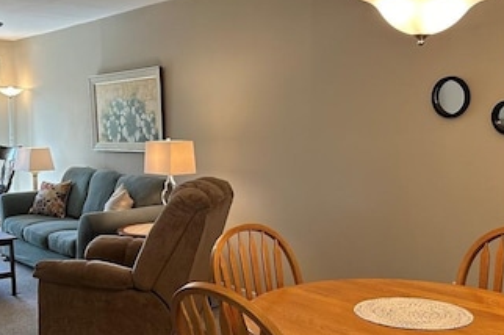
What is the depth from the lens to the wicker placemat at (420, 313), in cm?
224.4
